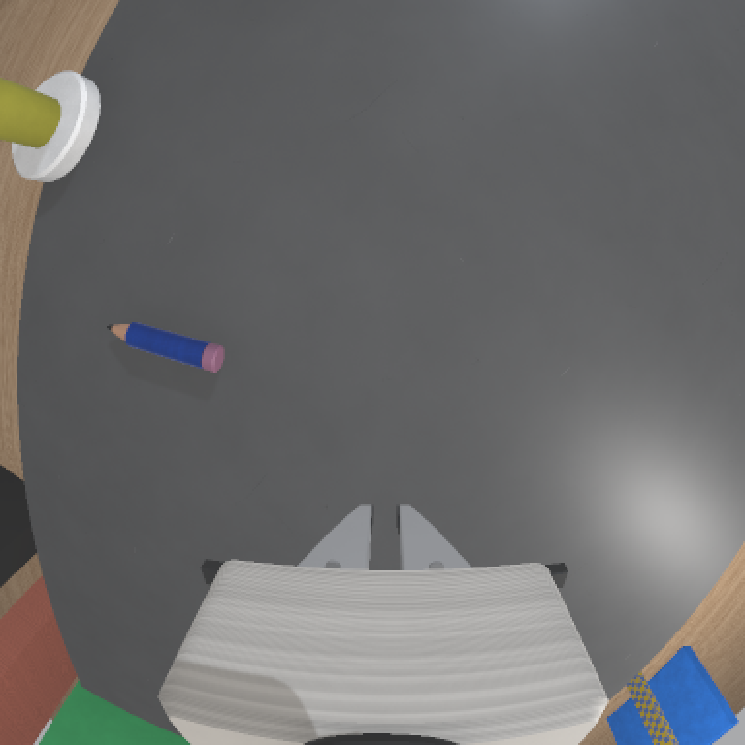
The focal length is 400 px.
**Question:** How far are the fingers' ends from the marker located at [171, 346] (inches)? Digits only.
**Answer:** 6.3

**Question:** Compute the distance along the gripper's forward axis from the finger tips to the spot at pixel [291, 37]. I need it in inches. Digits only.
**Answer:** 3.3

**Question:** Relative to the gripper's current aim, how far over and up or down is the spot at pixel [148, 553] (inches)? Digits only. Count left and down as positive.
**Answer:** +8.2, +4.9

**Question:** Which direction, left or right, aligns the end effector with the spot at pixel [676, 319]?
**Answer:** right

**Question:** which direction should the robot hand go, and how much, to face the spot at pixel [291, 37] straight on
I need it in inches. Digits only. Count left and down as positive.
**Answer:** +2.4, -10.4

